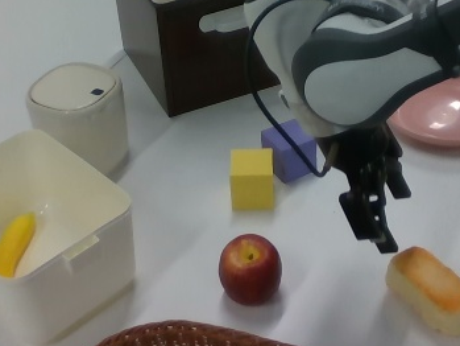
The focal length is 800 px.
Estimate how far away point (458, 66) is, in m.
0.660
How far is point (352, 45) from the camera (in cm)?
68.9
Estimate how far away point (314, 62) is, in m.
0.707
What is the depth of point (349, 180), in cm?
88.9
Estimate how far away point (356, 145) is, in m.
0.863
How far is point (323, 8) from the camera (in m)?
0.794
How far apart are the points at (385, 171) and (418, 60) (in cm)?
29.6
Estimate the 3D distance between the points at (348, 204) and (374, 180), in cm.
5.0
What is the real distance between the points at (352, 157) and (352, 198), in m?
0.044
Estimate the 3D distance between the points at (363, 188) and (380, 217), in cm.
4.0
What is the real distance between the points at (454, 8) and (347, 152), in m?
0.273
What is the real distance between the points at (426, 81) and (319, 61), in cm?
9.1
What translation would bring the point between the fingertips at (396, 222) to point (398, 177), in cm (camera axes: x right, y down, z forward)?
0.7, -5.1, 1.6
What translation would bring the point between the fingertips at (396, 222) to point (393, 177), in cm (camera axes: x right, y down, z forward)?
0.2, -5.0, 1.9
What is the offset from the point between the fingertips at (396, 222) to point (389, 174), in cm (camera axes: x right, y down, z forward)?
-0.3, -5.3, 2.0
